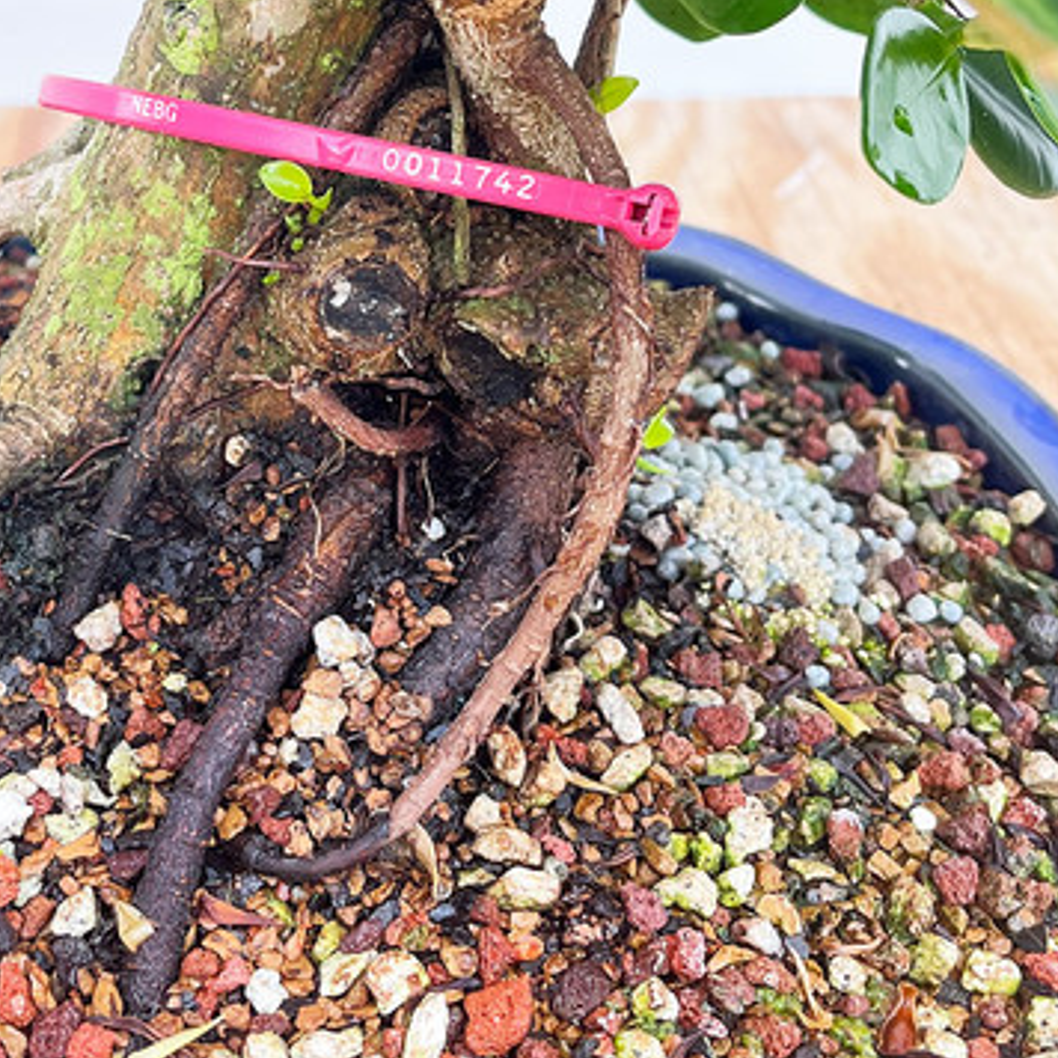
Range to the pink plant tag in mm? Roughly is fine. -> 359
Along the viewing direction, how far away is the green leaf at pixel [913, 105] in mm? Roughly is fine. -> 338
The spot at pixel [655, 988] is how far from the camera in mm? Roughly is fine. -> 357
